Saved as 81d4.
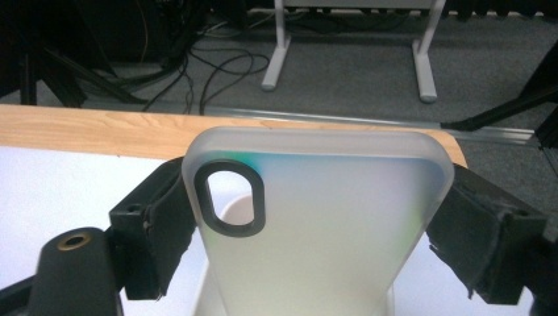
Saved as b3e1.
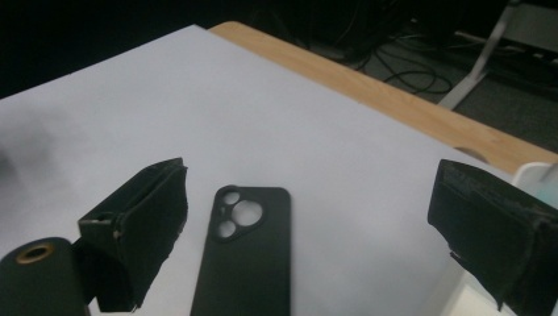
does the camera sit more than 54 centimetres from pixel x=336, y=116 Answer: no
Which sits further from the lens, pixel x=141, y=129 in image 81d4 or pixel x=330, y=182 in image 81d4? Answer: I'd go with pixel x=141, y=129 in image 81d4.
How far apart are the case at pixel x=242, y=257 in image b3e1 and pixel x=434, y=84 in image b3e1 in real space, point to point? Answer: It's about 159.3 centimetres.
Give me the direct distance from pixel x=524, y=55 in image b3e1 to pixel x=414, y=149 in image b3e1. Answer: About 191.6 centimetres.
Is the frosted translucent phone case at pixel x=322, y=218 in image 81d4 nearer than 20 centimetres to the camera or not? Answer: yes
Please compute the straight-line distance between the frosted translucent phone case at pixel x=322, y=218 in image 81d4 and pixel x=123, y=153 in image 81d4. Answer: It's about 36.0 centimetres.
